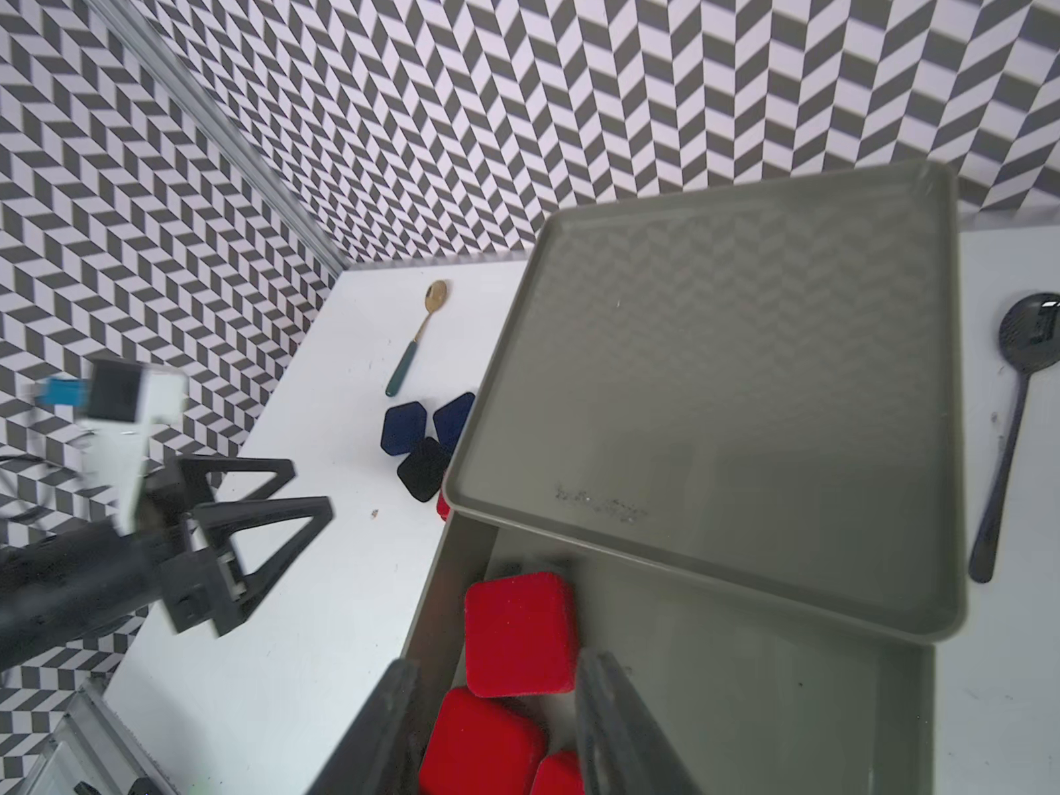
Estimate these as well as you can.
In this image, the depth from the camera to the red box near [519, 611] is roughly two hundred twenty-seven millimetres.
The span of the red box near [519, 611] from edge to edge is fifty-seven millimetres.
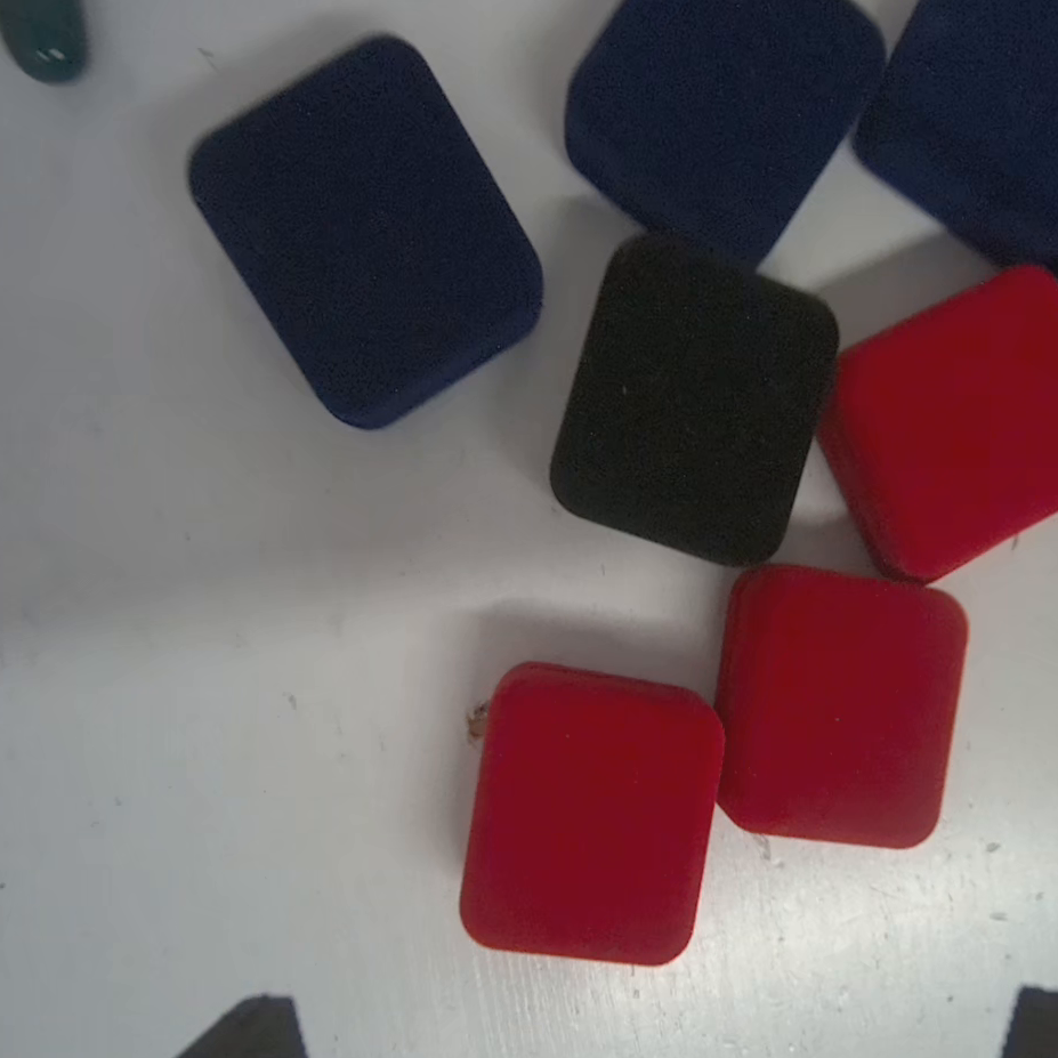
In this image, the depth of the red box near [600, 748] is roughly one hundred seventy-five millimetres.
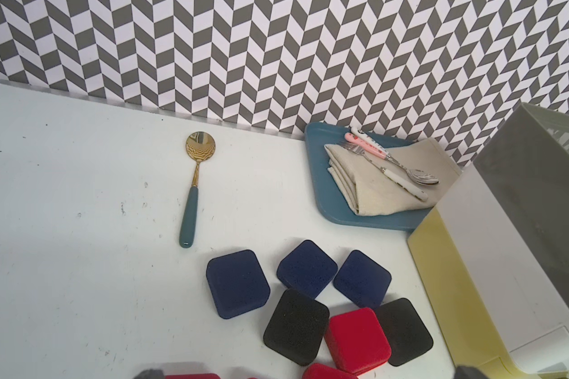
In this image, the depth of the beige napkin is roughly four hundred fifty millimetres.
